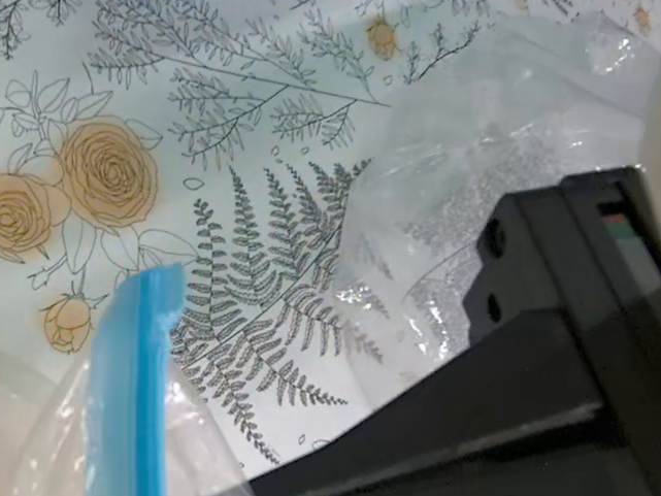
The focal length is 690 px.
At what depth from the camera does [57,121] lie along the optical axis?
23.9cm

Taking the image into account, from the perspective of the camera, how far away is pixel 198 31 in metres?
0.295

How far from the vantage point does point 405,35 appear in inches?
15.09

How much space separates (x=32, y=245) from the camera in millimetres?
220

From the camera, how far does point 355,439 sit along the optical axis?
13.5 cm

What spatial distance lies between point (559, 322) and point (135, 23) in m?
0.202

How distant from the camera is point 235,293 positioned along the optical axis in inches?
10.66

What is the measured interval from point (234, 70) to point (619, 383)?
0.696 ft

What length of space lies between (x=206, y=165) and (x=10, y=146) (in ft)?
0.262

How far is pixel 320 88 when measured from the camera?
1.093 ft

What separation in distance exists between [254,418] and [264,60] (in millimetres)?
146

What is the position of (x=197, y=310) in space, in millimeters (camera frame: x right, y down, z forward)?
(-50, 22, 257)

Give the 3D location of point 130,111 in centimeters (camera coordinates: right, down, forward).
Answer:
(-7.7, -4.9, 26.1)

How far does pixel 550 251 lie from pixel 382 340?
17.4 cm

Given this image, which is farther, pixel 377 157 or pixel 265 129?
pixel 377 157

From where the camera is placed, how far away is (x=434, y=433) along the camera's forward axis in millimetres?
131

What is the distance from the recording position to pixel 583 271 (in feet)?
0.476

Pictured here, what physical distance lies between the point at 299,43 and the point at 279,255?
9.8cm

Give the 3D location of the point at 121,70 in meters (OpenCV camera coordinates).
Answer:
(-0.081, -0.064, 0.264)
